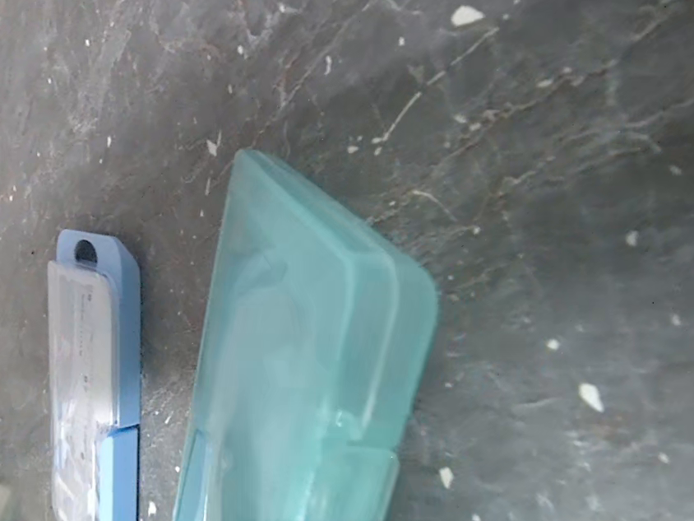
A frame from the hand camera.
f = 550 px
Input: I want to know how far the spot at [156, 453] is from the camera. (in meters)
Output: 0.308 meters.
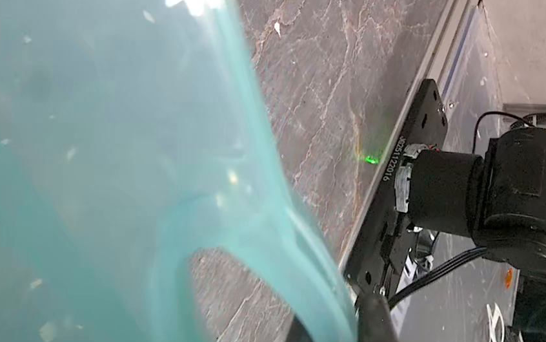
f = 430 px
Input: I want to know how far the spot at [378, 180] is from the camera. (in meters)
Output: 0.348 meters.
